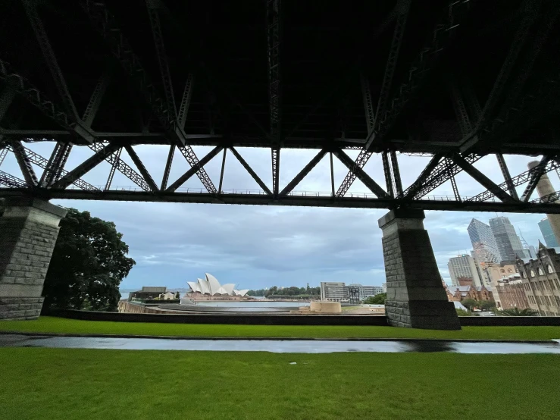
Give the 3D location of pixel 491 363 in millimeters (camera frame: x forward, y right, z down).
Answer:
(6723, 5868, 4259)

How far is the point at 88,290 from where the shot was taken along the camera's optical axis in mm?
24141

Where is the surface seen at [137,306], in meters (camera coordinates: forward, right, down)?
(58.19, -34.22, 23.21)

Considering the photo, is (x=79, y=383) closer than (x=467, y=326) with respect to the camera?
Yes

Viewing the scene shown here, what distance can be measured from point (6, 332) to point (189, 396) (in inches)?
510

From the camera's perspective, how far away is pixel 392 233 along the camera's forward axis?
17.1 m

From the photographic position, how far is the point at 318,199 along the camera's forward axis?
1728 cm

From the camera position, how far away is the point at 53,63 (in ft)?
32.9

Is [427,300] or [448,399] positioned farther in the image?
[427,300]

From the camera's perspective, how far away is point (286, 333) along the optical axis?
12.1m

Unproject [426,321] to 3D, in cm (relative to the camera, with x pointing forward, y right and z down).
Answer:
(1421, 858, 651)

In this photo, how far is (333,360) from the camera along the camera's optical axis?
6.75m

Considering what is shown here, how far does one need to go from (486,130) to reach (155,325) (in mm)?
20122

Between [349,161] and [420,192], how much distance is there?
5121 mm

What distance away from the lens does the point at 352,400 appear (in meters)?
4.19

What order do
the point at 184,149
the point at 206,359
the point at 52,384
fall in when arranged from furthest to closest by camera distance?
the point at 184,149 > the point at 206,359 > the point at 52,384

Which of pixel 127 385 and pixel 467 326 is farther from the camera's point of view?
pixel 467 326

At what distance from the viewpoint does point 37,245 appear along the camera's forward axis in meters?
16.5

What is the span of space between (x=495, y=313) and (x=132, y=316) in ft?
309

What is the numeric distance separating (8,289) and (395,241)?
24.4 metres

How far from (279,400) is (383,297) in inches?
2999

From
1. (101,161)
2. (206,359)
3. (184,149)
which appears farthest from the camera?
(101,161)

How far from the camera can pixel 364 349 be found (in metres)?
8.76
